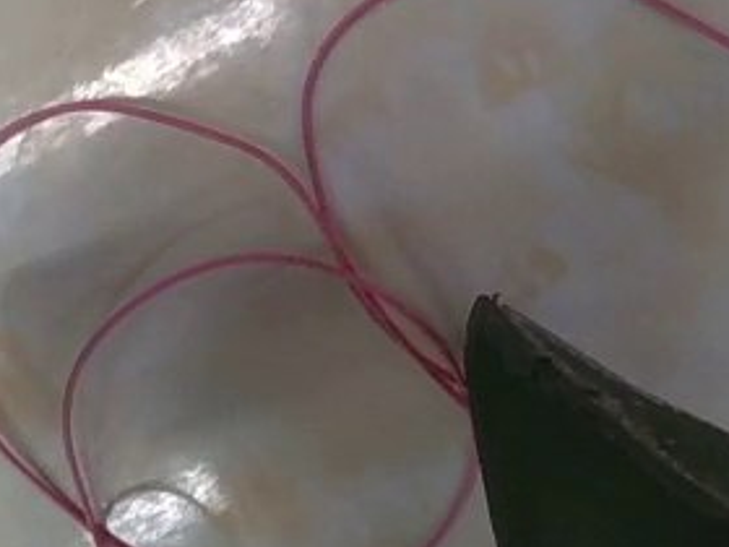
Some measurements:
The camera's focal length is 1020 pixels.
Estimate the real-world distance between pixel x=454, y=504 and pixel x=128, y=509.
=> 52 mm
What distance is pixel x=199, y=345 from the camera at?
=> 158 mm
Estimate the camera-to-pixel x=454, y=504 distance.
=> 163 mm
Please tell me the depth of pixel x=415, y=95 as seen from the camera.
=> 149 mm
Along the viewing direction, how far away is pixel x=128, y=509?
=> 164 mm
